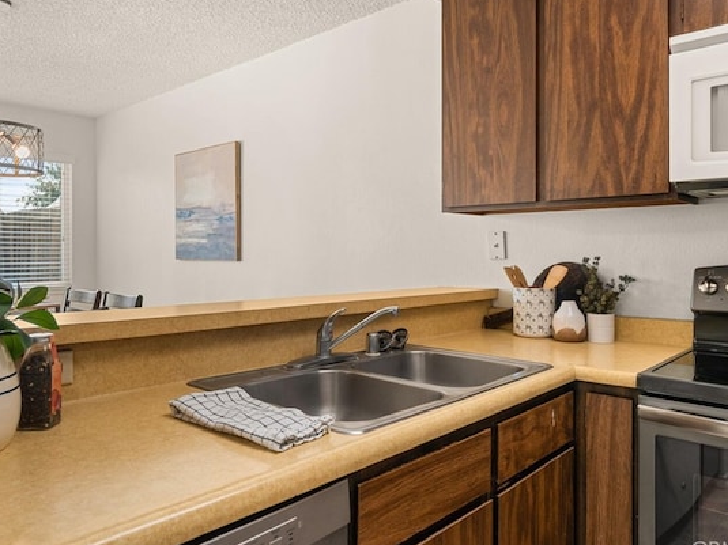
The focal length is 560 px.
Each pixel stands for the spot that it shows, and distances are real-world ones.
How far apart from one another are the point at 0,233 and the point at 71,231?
542 mm

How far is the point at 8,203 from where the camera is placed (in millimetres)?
4641

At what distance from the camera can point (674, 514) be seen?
137cm

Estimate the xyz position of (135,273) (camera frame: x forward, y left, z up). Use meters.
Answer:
(4.56, 1.88, -0.01)

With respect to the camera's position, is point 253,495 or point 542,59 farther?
point 542,59

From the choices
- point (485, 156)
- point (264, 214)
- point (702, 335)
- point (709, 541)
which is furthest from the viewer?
point (264, 214)

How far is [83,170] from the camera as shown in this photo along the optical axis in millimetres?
5020

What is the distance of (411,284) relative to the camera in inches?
105

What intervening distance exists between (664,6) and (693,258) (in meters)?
0.79

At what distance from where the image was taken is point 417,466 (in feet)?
3.37

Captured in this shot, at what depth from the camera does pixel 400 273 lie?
2.72 meters

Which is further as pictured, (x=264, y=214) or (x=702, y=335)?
(x=264, y=214)

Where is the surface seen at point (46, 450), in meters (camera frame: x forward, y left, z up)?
(0.88, 0.50, -0.28)

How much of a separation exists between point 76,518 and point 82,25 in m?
3.10

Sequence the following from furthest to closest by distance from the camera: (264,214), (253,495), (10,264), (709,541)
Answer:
(10,264) → (264,214) → (709,541) → (253,495)

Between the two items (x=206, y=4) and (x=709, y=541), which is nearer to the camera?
(x=709, y=541)

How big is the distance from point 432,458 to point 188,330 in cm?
63

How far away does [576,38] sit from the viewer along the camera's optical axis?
1761 mm

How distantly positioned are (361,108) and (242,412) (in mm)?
2177

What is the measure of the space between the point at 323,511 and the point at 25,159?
3.02 m

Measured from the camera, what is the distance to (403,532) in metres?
1.01

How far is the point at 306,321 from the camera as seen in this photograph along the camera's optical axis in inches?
63.5

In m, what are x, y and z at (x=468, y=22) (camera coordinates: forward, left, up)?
(2.02, -0.38, 0.91)
